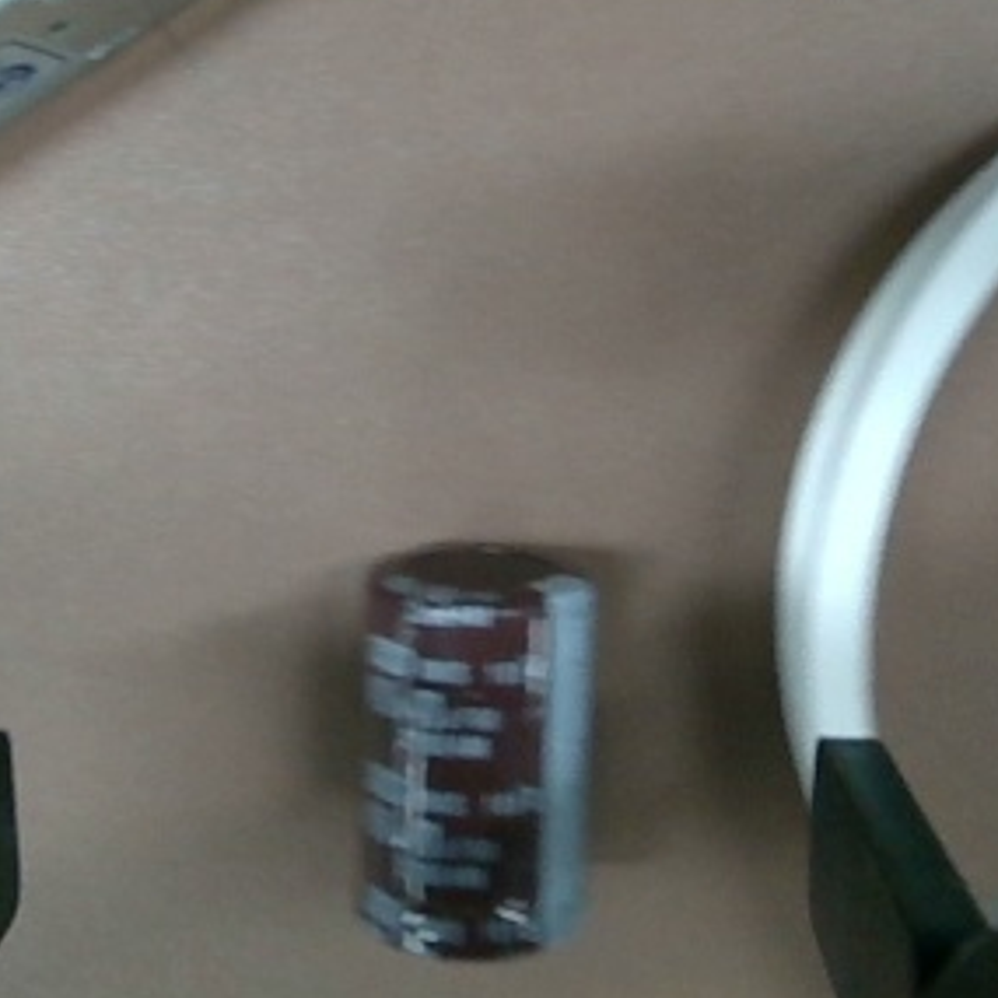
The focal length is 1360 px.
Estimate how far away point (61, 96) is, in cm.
19.4
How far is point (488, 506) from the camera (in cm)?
19.3
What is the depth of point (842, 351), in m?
0.188
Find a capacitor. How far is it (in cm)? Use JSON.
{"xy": [481, 632], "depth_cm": 16.6}
